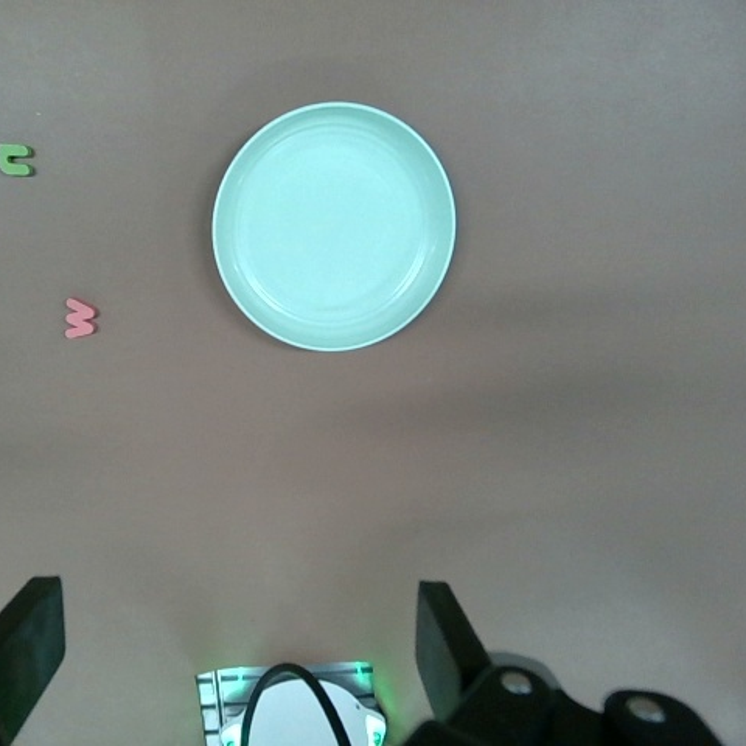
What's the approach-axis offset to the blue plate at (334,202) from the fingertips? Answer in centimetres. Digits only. 35.5
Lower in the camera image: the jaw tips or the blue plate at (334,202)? the jaw tips
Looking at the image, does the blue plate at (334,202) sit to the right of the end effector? yes
